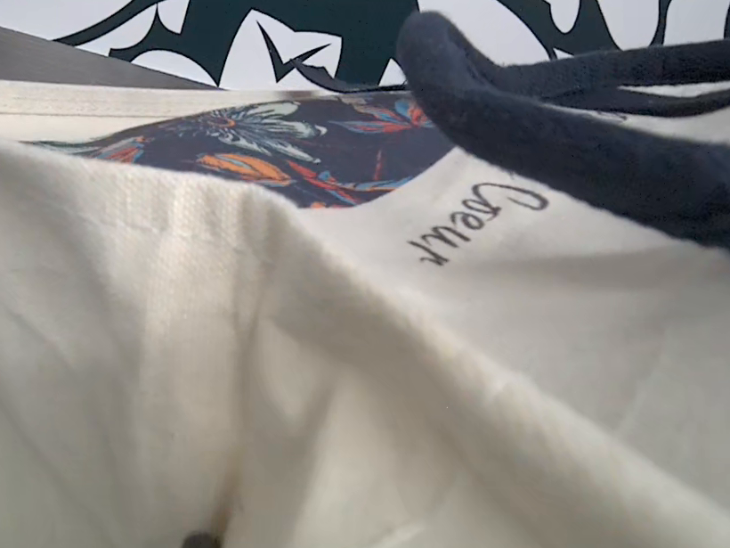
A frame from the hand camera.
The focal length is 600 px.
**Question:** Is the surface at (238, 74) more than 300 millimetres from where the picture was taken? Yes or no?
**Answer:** Yes.

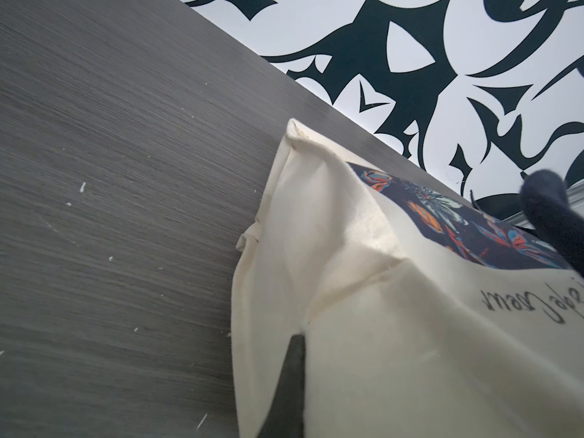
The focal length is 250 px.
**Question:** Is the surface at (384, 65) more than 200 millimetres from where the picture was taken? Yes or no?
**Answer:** Yes.

